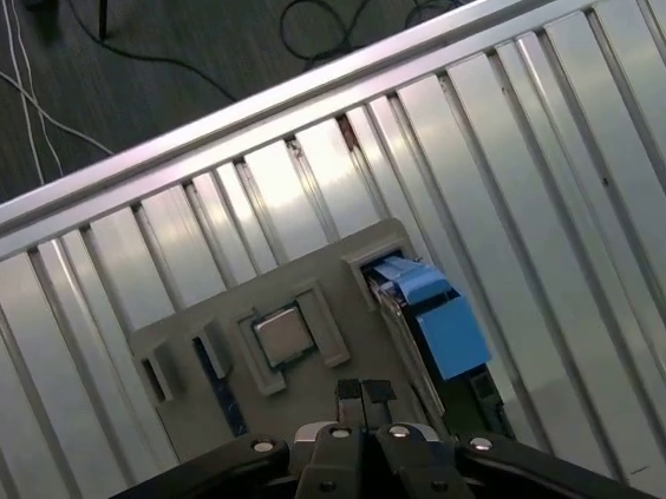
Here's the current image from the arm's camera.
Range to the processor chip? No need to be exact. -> ~31 cm.
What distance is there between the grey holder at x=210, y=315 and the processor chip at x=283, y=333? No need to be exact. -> ~5 cm.
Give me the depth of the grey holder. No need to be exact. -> ~32 cm.
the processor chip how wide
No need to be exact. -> ~3 cm.
